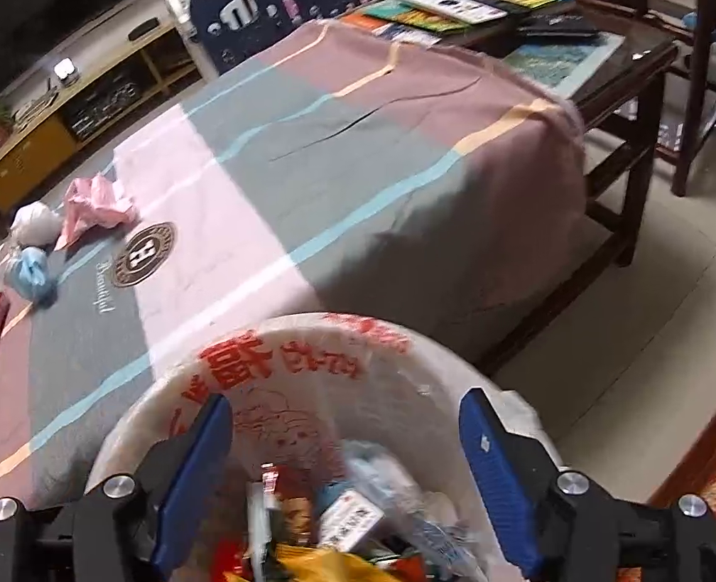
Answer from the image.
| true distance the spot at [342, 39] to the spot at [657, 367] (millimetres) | 711 |
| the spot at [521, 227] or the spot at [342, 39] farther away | spot at [342, 39] |
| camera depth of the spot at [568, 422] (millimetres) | 597 |
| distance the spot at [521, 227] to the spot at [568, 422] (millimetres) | 398 |
